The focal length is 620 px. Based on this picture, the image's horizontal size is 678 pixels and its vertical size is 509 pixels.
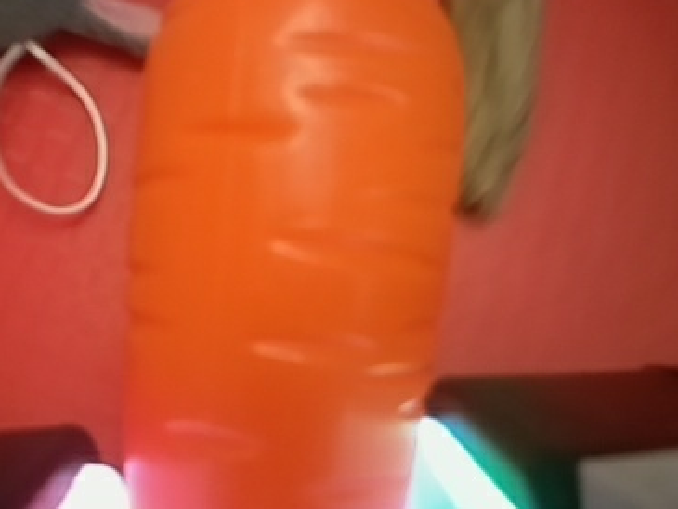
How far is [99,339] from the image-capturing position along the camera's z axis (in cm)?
13.7

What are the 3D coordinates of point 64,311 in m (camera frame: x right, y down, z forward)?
(-0.064, 0.014, 0.137)

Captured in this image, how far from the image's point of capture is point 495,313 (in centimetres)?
15.0

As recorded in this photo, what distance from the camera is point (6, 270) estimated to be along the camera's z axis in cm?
13.6

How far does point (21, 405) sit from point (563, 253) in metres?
0.133

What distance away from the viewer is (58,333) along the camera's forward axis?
5.36 inches

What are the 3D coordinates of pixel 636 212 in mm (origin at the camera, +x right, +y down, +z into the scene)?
(74, -10, 158)

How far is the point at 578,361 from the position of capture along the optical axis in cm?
15.1

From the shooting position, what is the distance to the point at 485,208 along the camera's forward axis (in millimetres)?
149

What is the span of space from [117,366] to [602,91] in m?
0.138

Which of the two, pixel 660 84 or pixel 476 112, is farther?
pixel 660 84

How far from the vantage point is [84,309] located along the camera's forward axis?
0.138m

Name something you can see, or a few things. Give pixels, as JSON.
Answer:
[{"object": "carrot", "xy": [296, 233]}]

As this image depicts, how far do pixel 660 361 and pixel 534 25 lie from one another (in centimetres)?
8.5

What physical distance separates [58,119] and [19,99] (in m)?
0.012

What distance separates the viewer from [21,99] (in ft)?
0.463
